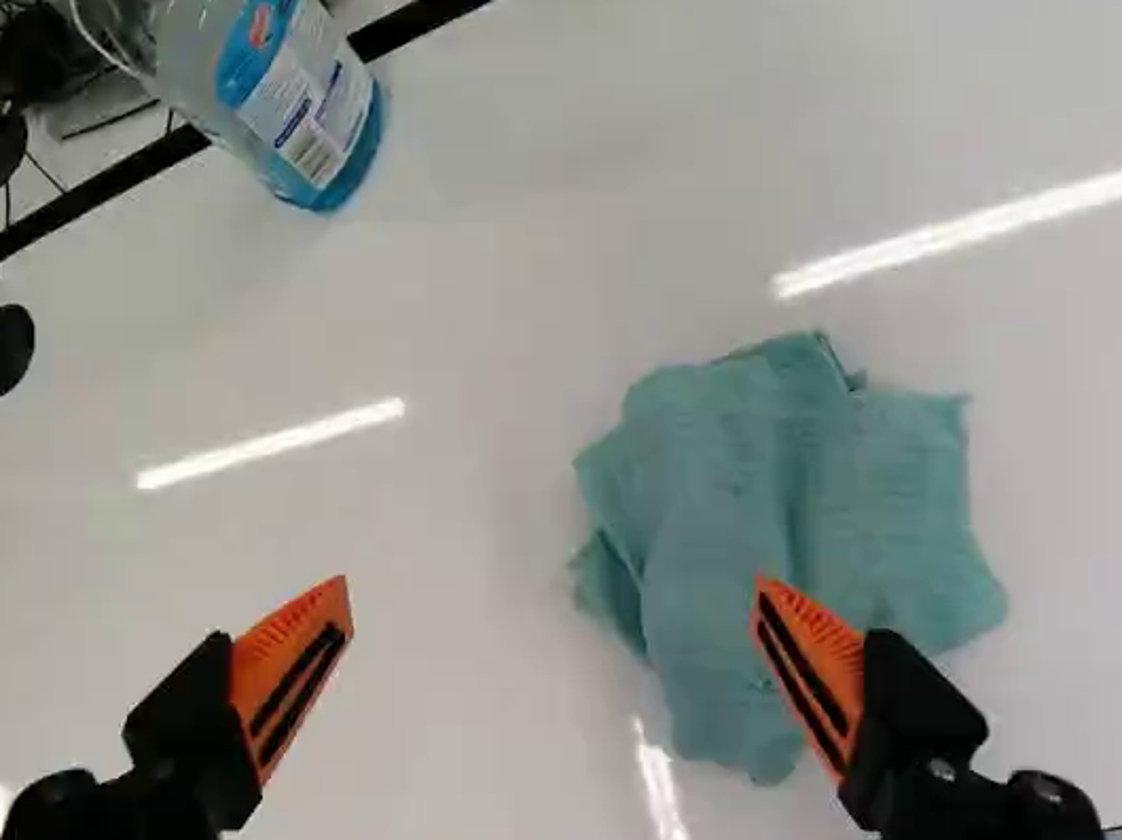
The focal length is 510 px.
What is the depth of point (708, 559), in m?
0.224
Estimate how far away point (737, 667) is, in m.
0.211
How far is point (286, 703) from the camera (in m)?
0.139
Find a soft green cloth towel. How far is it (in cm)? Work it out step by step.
Pixel: (744, 466)
Opposite edges: (624, 638), (961, 412)
Size in pixels = √((961 − 624)² + (638 − 412)²) = 406 px
True size ≈ 20.7 cm
Depth = focal length × true size / size in pixels = 510 × 20.7 / 406 = 26.0 cm
